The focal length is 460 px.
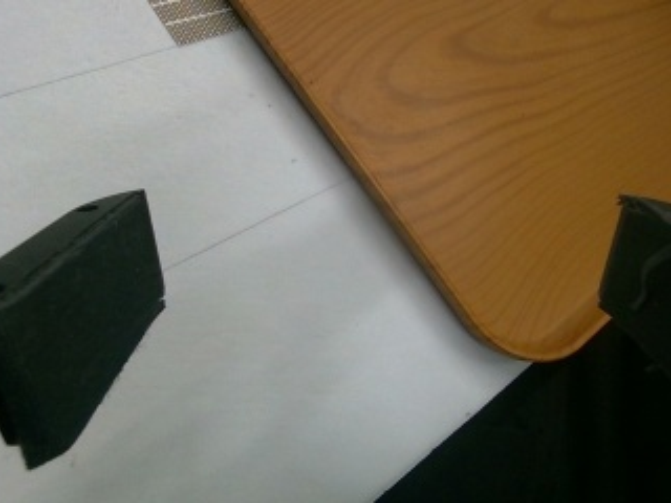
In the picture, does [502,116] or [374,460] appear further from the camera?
[502,116]

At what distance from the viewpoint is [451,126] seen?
0.22 meters

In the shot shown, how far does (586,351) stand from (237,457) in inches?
5.72

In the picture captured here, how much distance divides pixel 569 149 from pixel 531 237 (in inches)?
2.42

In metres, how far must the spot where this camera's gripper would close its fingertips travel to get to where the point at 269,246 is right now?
0.08

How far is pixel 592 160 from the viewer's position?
0.756 feet

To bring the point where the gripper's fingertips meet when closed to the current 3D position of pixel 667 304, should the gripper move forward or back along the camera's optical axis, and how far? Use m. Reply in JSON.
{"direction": "back", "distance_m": 0.035}

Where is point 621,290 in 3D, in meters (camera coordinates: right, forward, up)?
(0.054, 0.084, -0.007)

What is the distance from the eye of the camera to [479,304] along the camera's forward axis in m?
0.19

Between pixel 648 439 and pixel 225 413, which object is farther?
pixel 648 439

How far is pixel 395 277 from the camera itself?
0.18 m

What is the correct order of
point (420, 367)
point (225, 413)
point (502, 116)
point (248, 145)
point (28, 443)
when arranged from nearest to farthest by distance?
point (28, 443), point (225, 413), point (420, 367), point (248, 145), point (502, 116)

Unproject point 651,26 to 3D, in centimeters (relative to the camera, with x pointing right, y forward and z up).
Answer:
(20.4, 28.6, 14.6)

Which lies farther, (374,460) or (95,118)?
(95,118)

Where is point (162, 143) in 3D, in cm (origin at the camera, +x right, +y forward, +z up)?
(-6.9, 18.3, 4.3)

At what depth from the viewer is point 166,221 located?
0.562ft

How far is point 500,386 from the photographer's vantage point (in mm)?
176

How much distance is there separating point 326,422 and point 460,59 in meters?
0.19

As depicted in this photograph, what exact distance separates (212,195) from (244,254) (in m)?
0.03

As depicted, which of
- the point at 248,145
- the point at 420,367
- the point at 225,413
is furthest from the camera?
the point at 248,145

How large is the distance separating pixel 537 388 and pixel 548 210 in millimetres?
84

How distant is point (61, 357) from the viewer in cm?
6.5

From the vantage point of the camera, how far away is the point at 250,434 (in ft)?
0.49

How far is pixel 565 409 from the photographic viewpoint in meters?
0.18

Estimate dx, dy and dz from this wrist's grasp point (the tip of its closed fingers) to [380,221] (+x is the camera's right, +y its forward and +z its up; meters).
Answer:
(0.011, 0.086, 0.008)

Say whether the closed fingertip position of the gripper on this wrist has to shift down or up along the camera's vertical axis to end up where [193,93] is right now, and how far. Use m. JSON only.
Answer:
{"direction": "up", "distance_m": 0.063}

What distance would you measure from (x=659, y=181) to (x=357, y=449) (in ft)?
0.70
